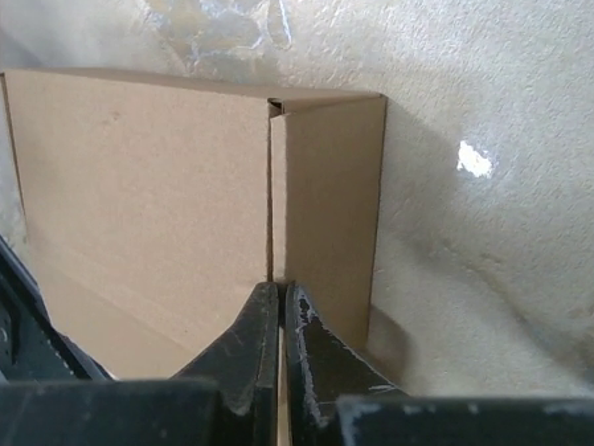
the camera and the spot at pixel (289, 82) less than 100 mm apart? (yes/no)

No.

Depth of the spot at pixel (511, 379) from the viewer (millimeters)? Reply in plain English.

The spot at pixel (511, 379) lies at roughly 161 mm from the camera.

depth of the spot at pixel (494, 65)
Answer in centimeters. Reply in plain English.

The depth of the spot at pixel (494, 65) is 14.3 cm.

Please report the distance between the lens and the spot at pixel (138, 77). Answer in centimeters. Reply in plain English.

The camera sees the spot at pixel (138, 77) at a depth of 20.3 cm.

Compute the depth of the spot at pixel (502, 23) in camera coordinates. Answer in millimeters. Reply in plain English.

The spot at pixel (502, 23) is at a depth of 139 mm.

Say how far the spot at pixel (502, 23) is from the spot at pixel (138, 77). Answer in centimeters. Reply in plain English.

The spot at pixel (502, 23) and the spot at pixel (138, 77) are 13.3 cm apart.

